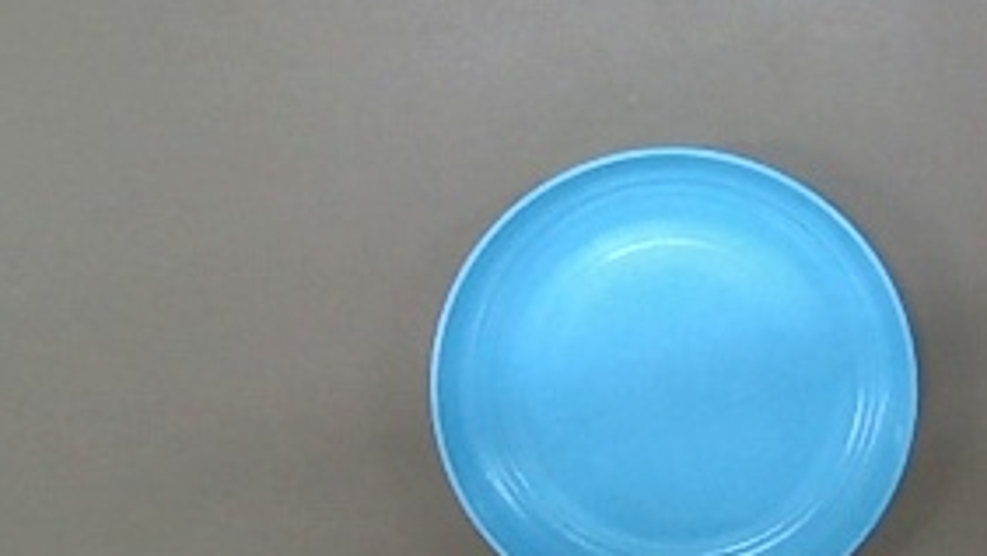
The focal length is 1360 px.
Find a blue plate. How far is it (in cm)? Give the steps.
Position in the image: (673, 344)
Opposite edges: (435, 389), (915, 389)
Size in pixels = 915 - 435 = 480 px
Real size ≈ 19.6 cm
Distance = focal length · real size / size in pixels = 1360 · 19.6 / 480 = 55.5 cm
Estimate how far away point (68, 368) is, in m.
0.587
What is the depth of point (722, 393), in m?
0.569
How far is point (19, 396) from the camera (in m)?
0.588
